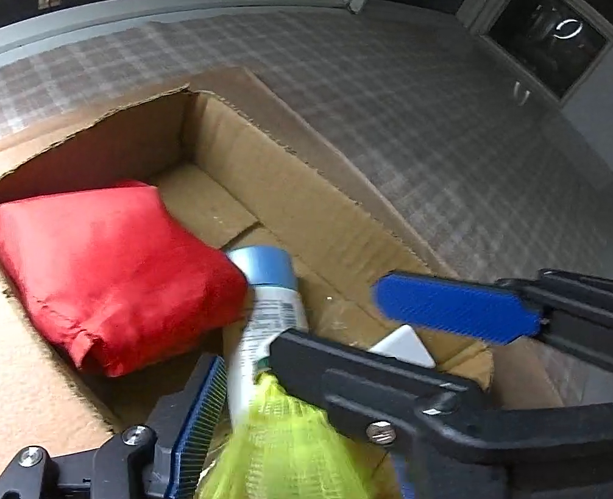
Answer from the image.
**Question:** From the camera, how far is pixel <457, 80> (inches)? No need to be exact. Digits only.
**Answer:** 26

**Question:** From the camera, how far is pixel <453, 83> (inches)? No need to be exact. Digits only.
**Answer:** 25

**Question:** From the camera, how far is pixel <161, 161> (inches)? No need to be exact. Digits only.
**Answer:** 10

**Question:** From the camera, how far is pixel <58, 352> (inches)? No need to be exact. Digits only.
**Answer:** 5

